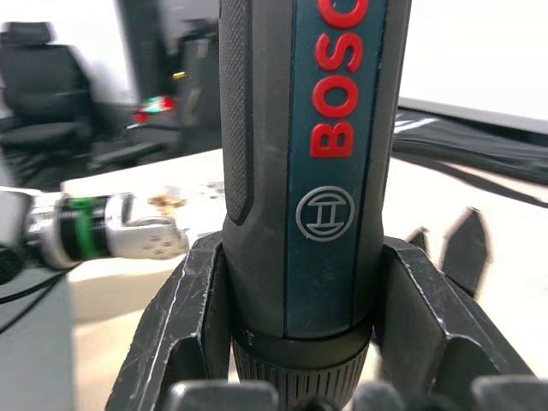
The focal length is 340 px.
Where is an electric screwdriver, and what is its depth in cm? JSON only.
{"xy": [311, 68], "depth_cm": 5.7}
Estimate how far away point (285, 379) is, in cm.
7.7
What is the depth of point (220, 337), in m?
0.067
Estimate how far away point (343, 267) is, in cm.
6.8
